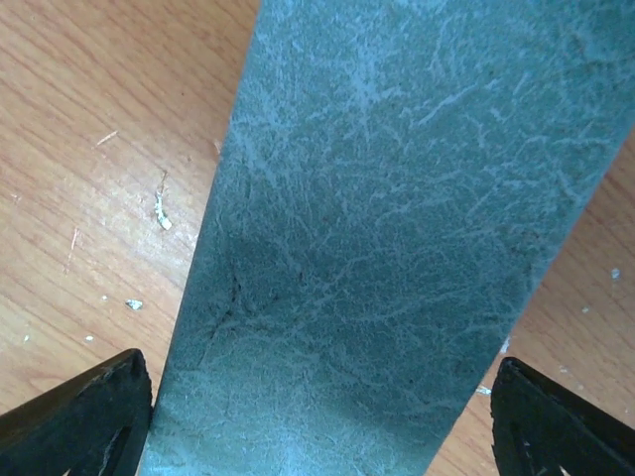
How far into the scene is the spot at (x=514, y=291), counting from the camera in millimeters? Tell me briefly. In this image, the depth of the spot at (x=514, y=291) is roughly 72 mm.
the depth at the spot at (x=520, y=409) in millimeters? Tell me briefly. The estimated depth of the spot at (x=520, y=409) from the camera is 79 mm.
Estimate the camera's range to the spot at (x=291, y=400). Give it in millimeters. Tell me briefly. The camera sees the spot at (x=291, y=400) at a depth of 84 mm.
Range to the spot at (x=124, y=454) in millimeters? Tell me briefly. The spot at (x=124, y=454) is at a depth of 82 mm.
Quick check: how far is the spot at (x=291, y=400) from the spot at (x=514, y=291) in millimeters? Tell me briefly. The distance of the spot at (x=291, y=400) from the spot at (x=514, y=291) is about 51 mm.
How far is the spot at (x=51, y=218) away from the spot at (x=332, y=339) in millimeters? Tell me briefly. The distance of the spot at (x=51, y=218) from the spot at (x=332, y=339) is about 91 mm.
